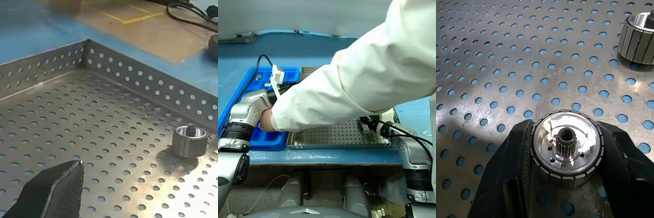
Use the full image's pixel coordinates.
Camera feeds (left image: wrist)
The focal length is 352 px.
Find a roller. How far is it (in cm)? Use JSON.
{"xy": [189, 140], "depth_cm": 34.4}
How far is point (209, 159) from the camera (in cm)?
37.0
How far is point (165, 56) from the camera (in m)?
0.60
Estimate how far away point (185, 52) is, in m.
0.65
